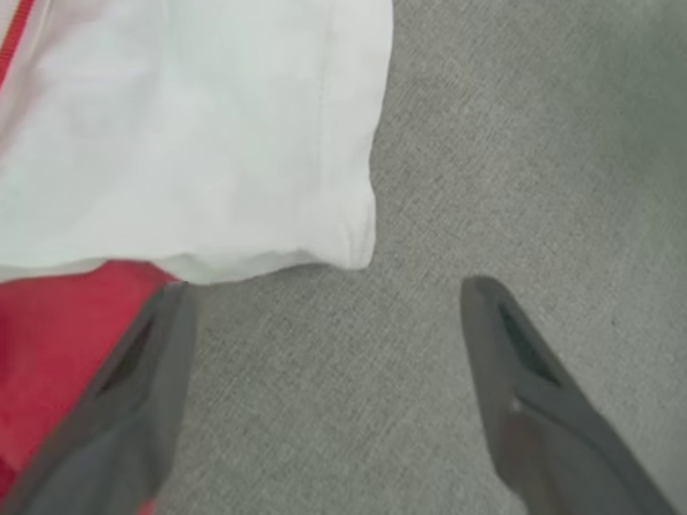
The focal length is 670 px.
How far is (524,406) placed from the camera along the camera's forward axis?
3.24 inches

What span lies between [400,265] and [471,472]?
0.228 ft

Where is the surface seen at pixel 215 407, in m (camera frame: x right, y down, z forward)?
(-0.035, 0.041, 0.188)

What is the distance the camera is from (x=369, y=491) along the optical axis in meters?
0.20

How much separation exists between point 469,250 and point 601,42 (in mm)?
134

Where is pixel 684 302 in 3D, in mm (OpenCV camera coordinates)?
(146, 19, 290)

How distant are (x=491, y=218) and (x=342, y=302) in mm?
70

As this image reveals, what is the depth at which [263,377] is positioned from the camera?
195 millimetres

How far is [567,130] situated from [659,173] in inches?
2.21

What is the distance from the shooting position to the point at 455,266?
0.761 feet

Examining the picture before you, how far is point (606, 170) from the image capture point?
0.28m

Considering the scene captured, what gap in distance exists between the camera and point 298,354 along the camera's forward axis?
0.659 feet

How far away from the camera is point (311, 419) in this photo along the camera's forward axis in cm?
20.0

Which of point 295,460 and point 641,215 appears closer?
point 295,460

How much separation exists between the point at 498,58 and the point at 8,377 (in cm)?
20.7

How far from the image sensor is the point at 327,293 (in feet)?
0.68

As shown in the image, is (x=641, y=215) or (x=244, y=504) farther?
(x=641, y=215)

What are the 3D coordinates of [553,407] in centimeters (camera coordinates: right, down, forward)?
(2.5, 1.8, 8.1)

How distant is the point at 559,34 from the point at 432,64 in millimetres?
76

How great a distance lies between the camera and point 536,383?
0.09m
